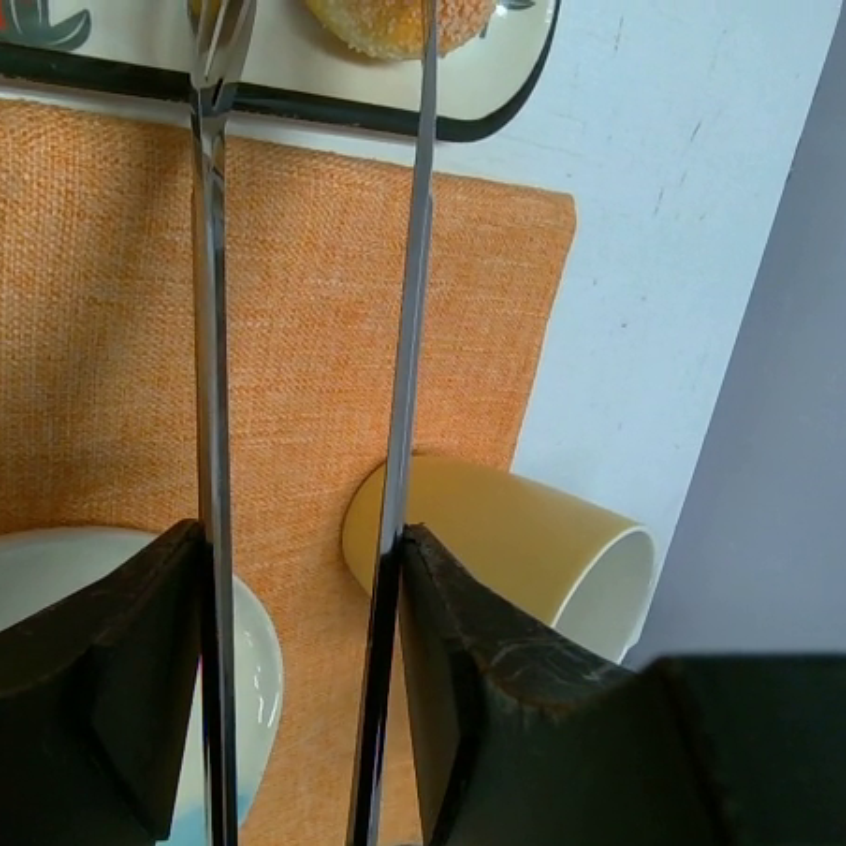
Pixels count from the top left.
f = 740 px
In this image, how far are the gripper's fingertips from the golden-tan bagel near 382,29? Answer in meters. 0.148 m
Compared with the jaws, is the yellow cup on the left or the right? right
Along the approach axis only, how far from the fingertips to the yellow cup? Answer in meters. 0.040 m
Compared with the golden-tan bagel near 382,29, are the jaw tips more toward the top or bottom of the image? bottom
